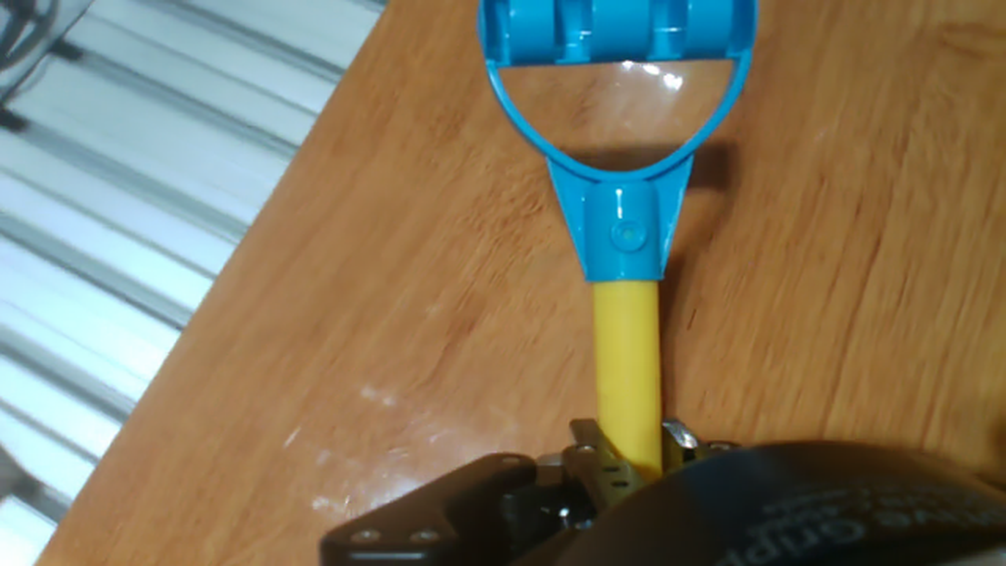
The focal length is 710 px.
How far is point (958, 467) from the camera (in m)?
0.28
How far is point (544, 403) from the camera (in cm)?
29.0
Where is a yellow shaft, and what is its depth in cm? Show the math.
Location: (626, 315)
Endpoints: (597, 382), (659, 380)
Apparent span = √((659 − 597)² + (382 − 380)²) = 62 px
Actual span ≈ 1.5 cm
Distance from the camera = focal length × actual span / apparent span = 710 × 1.5 / 62 = 17.2 cm
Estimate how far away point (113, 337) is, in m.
0.31
